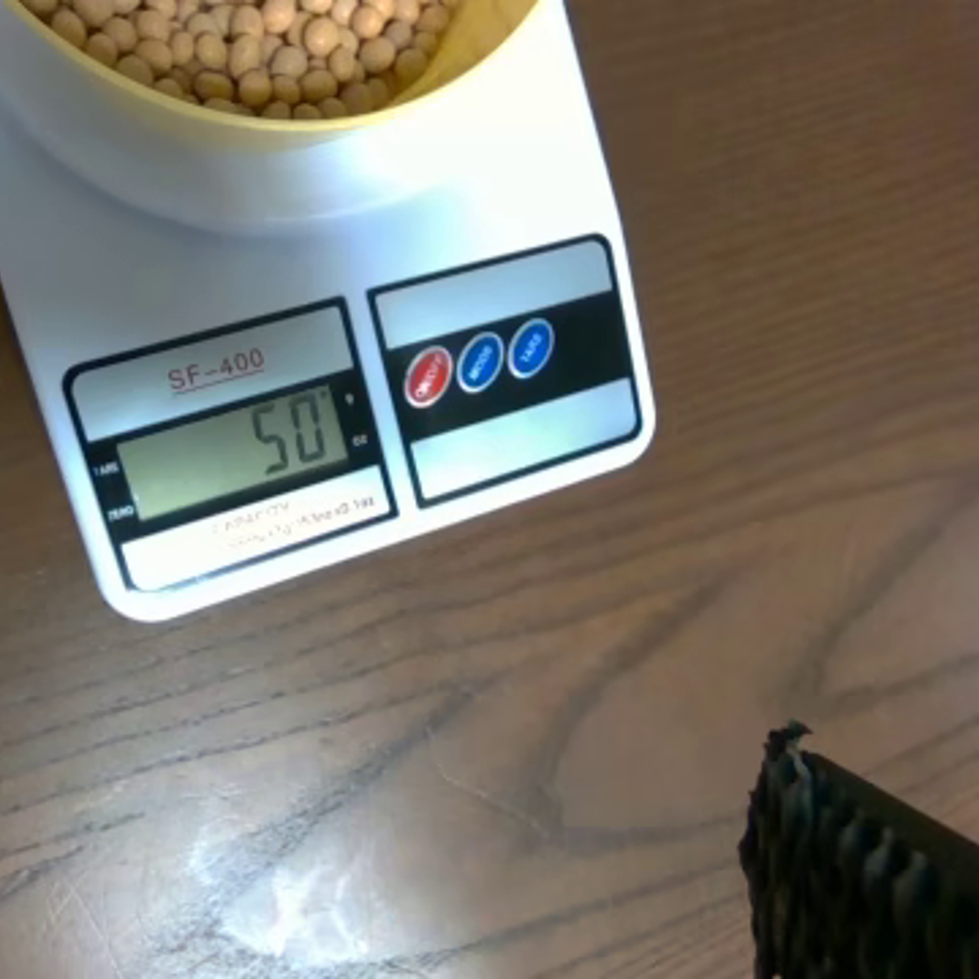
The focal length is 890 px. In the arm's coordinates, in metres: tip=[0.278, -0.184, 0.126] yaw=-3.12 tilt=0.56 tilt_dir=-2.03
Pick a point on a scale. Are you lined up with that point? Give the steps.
Scale: pixel (335, 382)
Where the gripper would land: (207, 639)
Error right in the image ≈ 0.026 m
Error up in the image ≈ 0.063 m
Image right, in the arm's axes = (cos(yaw), sin(yaw)) = (cos(-3.12), sin(-3.12)) = (-1.000, -0.022)
Image up, in the arm's axes = (-sin(yaw), cos(yaw)) = (0.022, -1.000)
Move = error right × image right + error up × image up = 0.026 × (-1.000, -0.022) + 0.063 × (0.022, -1.000) = (-0.025, -0.064) m
Goal = tip + move = (0.278, -0.184) + (-0.025, -0.064) = (0.253, -0.248) m
Length of the move = √((-0.025)² + (-0.064)²) = 0.069 m
Lined up (within 0.02 m)? 0.069 ≥ 0.02, so no
